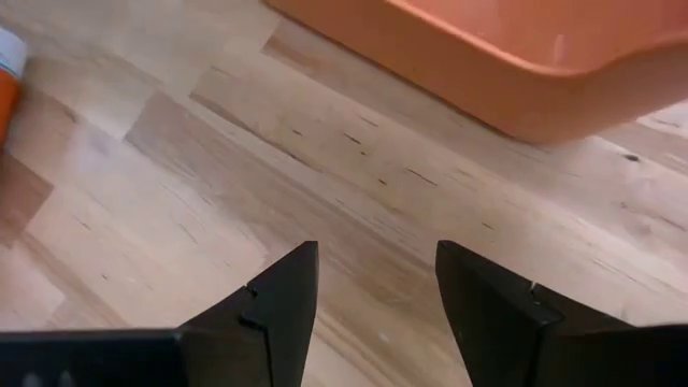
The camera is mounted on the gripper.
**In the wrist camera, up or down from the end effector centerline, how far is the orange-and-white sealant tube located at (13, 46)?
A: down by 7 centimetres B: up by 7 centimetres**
B: up by 7 centimetres

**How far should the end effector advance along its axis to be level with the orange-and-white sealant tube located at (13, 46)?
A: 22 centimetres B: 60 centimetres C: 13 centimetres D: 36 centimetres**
C: 13 centimetres

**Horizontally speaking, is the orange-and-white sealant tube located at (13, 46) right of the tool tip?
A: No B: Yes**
A: No

